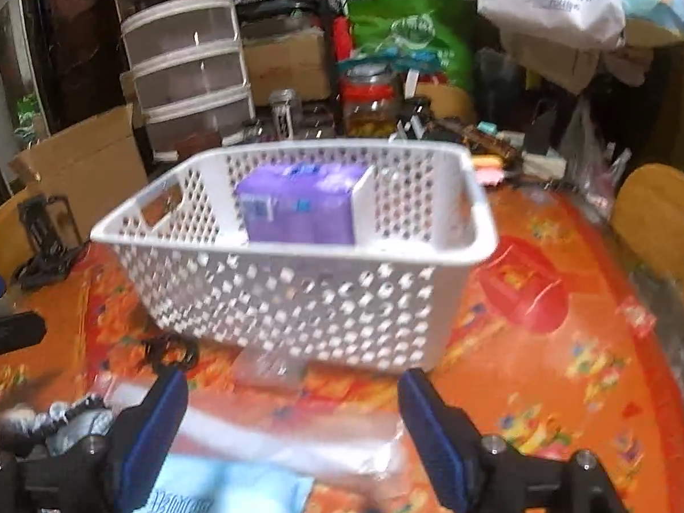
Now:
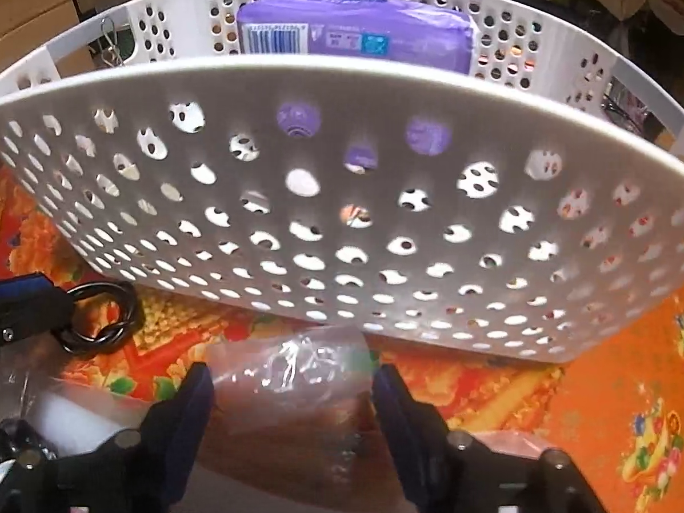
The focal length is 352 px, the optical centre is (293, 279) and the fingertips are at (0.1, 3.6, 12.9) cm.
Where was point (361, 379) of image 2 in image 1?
[296, 382]
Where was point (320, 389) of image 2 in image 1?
[272, 383]
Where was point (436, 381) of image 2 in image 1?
[338, 384]
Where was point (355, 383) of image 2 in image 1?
[293, 384]
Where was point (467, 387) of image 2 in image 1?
[357, 387]
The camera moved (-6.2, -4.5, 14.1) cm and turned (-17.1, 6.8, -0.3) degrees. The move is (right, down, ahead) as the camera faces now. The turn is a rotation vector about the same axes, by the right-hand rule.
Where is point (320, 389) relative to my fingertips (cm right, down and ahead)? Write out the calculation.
Same point in image 1: (272, 383)
Lens distortion: small
With the camera's turn undone = (272, 383) rotated by (17.1, -6.8, 0.3) degrees = (231, 275)
Shift in y = 275 - 389 = -114 px
Pixels from centre = 275 - 279 = -4 px
Depth = (focal length · move down - pixels from centre · move ahead) / shift = (352 · (-4.5) - (-4) · 14.1) / (-114) = (-1584 - (-56.4)) / (-114) = -1527.6 / (-114) = 13.4 cm
Right of the camera = (x - centre x) · depth / focal length = (320 - 293) · 13.4 / 352 = 1.0 cm
Down from the camera = (y - centre y) · depth / focal length = (389 - 279) · 13.4 / 352 = 4.2 cm
From the fingertips = (right, down, depth) - fingertips = (1.0, 4.2, 13.4) - (0.1, 3.6, 12.9) = (0.9, 0.6, 0.5) cm
Would the fingertips close on that exact spot? yes
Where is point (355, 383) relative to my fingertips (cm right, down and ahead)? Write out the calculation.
Same point in image 1: (293, 384)
Lens distortion: small
With the camera's turn undone = (293, 384) rotated by (17.1, -6.8, 0.3) degrees = (251, 276)
Shift in y = 276 - 383 = -107 px
Pixels from centre = 276 - 279 = -3 px
Depth = (focal length · move down - pixels from centre · move ahead) / shift = (352 · (-4.5) - (-3) · 14.1) / (-107) = (-1584 - (-42.3)) / (-107) = -1541.7 / (-107) = 14.4 cm
Right of the camera ≈ 2.7 cm
Down from the camera ≈ 4.4 cm
From the fingertips = (right, down, depth) - fingertips = (2.7, 4.4, 14.4) - (0.1, 3.6, 12.9) = (2.6, 0.8, 1.5) cm
Would the fingertips close on that exact spot? maybe
